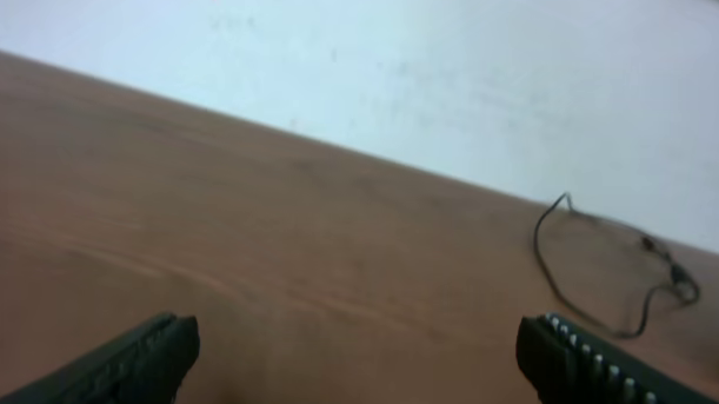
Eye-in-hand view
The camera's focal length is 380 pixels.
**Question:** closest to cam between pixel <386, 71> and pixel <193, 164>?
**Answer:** Pixel <193, 164>

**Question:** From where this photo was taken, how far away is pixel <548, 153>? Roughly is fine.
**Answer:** 624 millimeters

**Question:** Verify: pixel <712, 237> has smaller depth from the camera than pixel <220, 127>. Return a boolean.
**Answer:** False

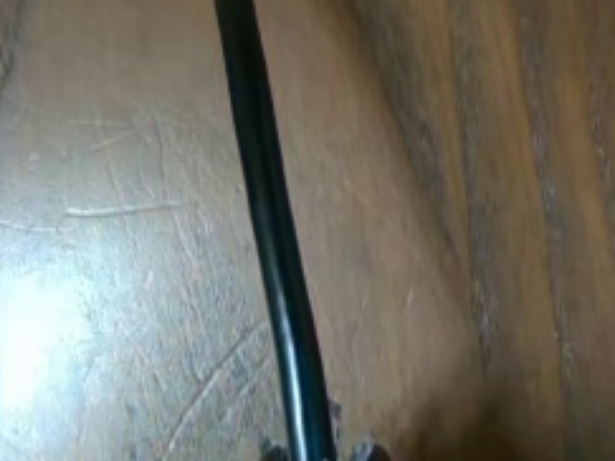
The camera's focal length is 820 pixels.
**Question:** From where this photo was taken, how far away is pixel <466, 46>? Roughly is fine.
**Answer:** 125 millimeters

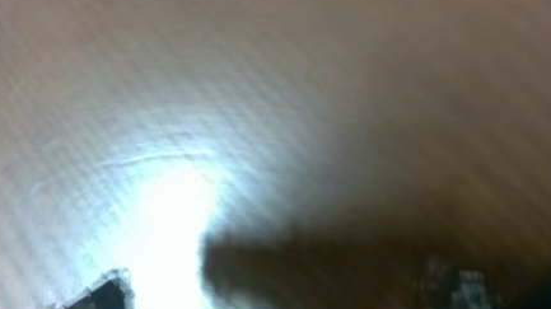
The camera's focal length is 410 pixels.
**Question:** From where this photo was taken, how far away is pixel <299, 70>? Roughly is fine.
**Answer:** 107 millimeters

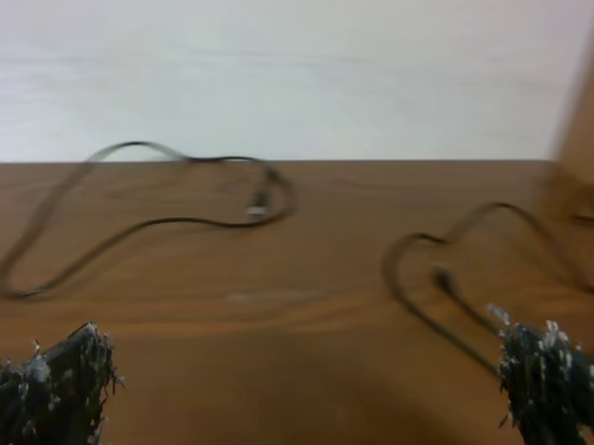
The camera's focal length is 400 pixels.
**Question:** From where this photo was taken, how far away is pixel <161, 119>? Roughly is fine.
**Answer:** 568 millimeters

